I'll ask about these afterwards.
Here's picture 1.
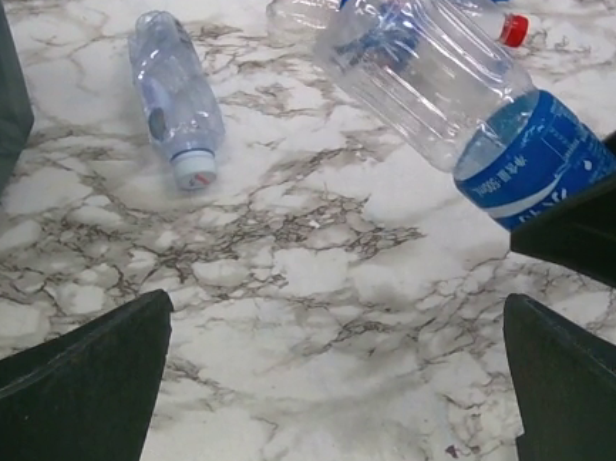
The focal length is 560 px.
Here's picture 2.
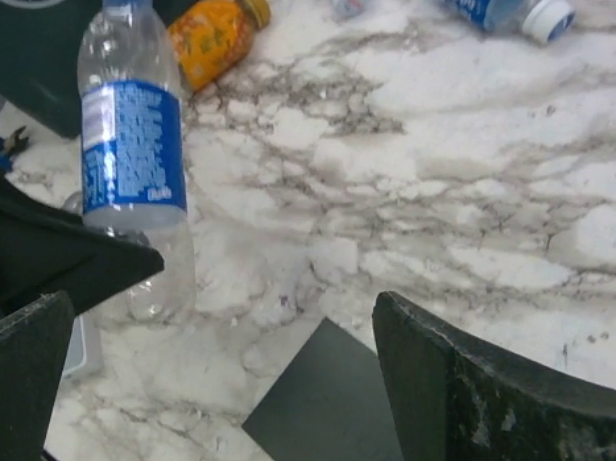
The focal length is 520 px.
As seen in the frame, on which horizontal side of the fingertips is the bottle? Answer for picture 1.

Left

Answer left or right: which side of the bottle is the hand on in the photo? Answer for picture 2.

Right

